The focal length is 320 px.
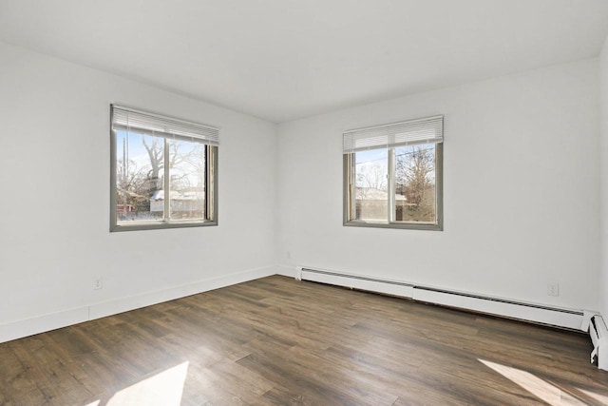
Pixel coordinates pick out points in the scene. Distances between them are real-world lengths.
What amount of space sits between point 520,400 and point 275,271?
3963 millimetres

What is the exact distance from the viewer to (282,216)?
17.8 feet

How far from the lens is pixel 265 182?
5.33m

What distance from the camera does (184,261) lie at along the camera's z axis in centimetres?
415

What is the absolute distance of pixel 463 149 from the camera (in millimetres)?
3684

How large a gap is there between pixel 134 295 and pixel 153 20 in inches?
110

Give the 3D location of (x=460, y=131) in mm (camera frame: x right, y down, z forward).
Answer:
(1798, -820, 3703)

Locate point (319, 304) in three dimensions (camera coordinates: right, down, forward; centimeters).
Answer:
(19, 120, 381)

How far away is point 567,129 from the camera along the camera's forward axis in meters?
3.08

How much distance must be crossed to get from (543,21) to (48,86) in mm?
4227

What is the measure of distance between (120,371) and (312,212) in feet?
10.8

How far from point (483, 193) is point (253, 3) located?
2960 mm

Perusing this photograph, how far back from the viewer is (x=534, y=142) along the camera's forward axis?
324 cm

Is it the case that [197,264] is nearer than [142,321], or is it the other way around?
[142,321]

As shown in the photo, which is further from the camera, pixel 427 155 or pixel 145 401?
pixel 427 155

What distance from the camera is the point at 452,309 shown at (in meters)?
3.64

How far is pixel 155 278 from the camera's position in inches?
151

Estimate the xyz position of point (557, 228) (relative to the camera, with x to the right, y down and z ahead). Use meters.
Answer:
(2.47, 0.25, 3.13)

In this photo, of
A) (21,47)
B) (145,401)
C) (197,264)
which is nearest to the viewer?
(145,401)

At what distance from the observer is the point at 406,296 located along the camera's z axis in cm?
400

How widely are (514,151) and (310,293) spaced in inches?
114

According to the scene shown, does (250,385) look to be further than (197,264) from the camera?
No

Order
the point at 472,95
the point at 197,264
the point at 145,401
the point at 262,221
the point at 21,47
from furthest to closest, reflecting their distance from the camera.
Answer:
the point at 262,221 → the point at 197,264 → the point at 472,95 → the point at 21,47 → the point at 145,401
